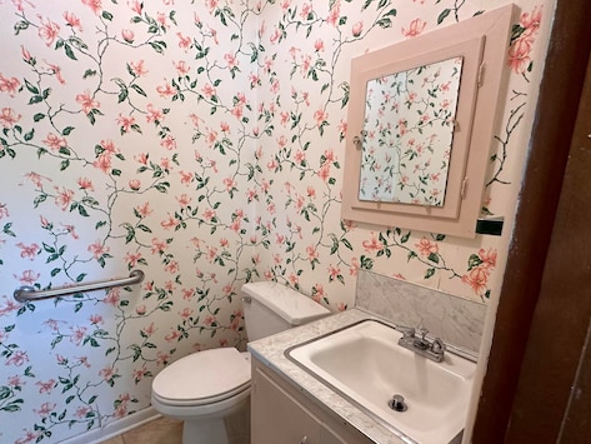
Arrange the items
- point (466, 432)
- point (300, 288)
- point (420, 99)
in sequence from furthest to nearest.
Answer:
point (300, 288) → point (420, 99) → point (466, 432)

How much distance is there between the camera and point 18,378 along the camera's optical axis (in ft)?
4.03

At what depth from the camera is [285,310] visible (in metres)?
1.39

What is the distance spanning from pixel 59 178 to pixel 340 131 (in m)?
1.16

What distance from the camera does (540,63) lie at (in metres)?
0.30

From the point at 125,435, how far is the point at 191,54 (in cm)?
193

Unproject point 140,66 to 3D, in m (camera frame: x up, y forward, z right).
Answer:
(0.66, 1.42, -0.68)

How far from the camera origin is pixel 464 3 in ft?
3.40

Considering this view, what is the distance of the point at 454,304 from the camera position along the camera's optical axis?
1.07m

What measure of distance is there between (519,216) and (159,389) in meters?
1.43

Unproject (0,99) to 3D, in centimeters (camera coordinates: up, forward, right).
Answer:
(44, 113, -107)

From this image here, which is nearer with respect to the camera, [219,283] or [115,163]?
[115,163]

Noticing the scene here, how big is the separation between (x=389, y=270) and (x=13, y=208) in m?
1.46

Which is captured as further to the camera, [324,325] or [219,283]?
[219,283]

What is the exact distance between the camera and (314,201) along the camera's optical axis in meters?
1.53

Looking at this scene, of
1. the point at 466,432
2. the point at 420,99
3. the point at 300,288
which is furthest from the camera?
the point at 300,288

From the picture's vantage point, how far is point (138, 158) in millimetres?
1452

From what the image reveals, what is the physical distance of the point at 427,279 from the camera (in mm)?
1140

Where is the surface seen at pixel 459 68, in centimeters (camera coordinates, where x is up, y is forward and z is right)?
(44, 103, 47)

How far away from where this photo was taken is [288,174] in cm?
166

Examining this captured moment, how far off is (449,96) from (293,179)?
76cm

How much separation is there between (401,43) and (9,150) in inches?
57.5

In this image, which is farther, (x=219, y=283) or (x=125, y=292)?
(x=219, y=283)
